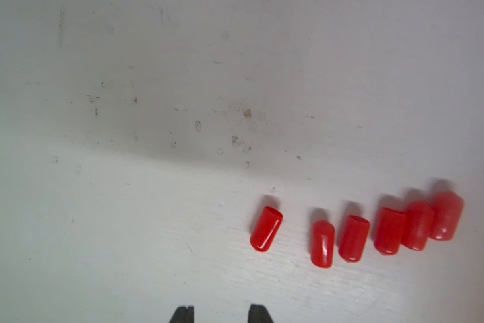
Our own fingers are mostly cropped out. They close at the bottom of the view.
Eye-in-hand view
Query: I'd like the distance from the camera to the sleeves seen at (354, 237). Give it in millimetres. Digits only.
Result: 142
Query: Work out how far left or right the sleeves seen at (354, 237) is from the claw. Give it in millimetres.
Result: 70 right
